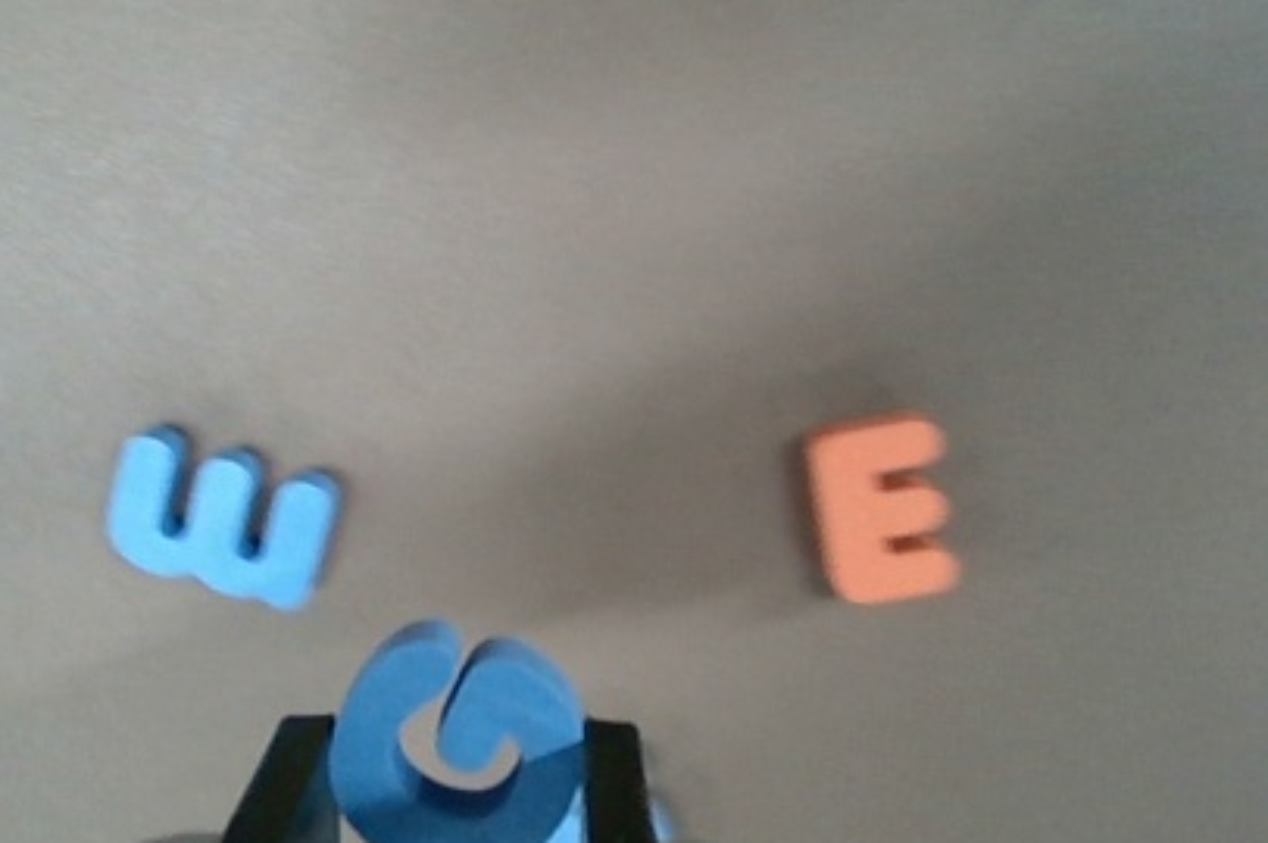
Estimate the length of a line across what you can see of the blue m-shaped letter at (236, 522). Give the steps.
True span ≈ 3.8 cm
Edge pixels: (114, 487), (327, 549)
Span in pixels = sqrt((327 - 114)^2 + (549 - 487)^2) = 222 px
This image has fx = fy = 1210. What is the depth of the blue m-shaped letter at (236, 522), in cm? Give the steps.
Distance from the camera = focal length * true span / span in pixels = 1210 * 3.8 / 222 = 20.7 cm
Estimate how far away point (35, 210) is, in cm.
20.5
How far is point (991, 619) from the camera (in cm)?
21.9
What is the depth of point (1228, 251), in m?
0.204
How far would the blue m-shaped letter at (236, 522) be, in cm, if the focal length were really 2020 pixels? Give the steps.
Distance from the camera = focal length * true span / span in pixels = 2020 * 3.8 / 222 = 34.6 cm
